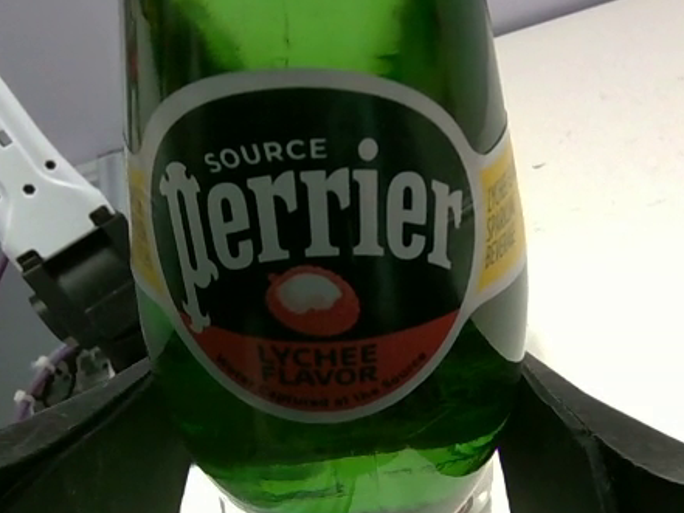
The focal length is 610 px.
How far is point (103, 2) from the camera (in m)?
0.554
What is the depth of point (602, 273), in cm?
47.5
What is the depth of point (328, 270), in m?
0.087
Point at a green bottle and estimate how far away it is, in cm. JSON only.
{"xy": [329, 251], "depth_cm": 8.6}
